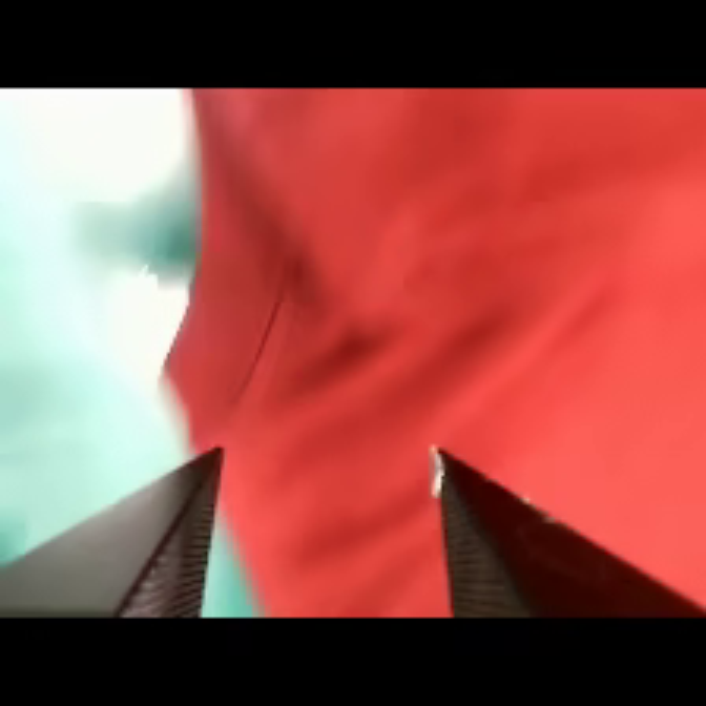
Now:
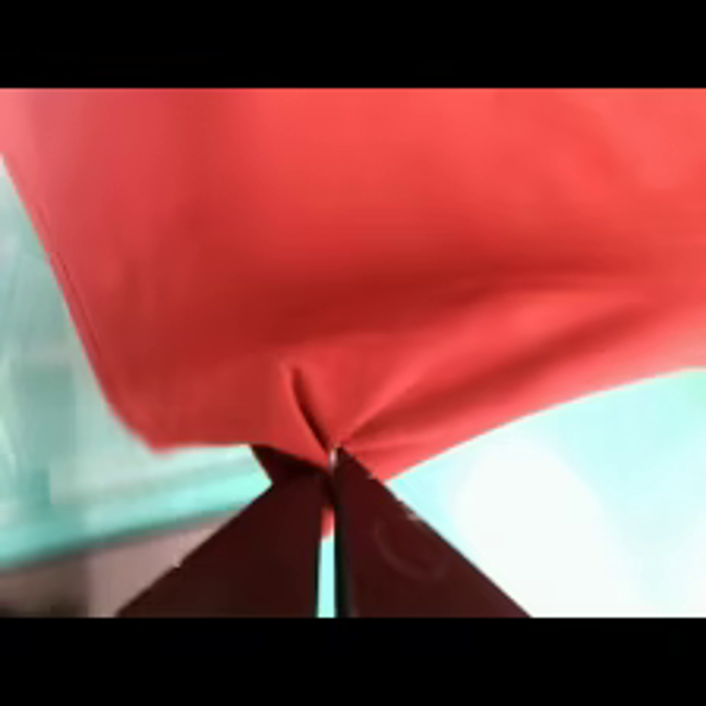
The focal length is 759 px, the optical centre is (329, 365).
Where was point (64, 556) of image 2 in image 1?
out of view
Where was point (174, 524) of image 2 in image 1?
out of view
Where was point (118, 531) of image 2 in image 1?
out of view
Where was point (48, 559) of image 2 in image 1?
out of view
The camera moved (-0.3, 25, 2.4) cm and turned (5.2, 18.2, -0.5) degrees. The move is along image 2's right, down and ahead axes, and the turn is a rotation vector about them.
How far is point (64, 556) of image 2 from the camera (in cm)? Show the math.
Match in image 1: out of view, so can't triangulate
Depth by eye ≈ 31.2 cm
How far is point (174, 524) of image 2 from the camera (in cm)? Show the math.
Match in image 1: out of view, so can't triangulate
Depth by eye ≈ 32.7 cm
